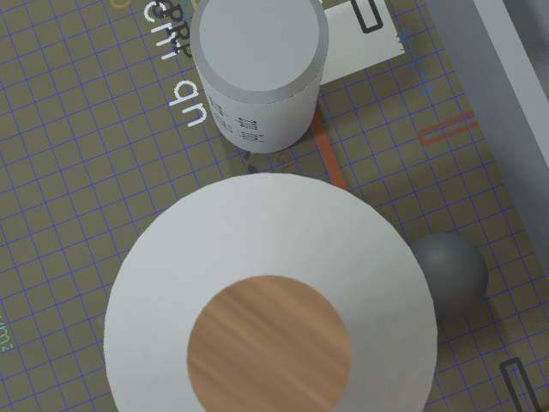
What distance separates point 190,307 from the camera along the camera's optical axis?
8.19 inches

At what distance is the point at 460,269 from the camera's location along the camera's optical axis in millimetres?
445

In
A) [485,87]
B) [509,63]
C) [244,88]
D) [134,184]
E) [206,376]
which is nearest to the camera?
[206,376]

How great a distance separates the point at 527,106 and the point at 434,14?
0.095m

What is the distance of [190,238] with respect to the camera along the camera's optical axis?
0.764 feet

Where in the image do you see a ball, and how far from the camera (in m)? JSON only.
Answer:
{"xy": [452, 274], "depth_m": 0.444}

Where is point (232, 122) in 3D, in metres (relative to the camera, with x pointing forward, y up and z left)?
(0.418, 0.036, 0.018)

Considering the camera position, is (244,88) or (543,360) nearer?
(244,88)

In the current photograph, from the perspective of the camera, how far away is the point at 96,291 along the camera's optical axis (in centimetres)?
48.6

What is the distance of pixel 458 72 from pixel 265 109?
15.6 cm

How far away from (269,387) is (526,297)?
337 mm

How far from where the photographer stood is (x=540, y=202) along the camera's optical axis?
0.447 metres

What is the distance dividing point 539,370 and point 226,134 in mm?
196

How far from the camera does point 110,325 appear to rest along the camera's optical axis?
250mm

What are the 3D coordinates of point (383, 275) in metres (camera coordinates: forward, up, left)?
(0.233, -0.017, -0.026)

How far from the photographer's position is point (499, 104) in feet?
1.467

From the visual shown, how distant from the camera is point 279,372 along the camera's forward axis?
0.575 feet

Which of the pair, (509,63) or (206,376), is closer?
(206,376)
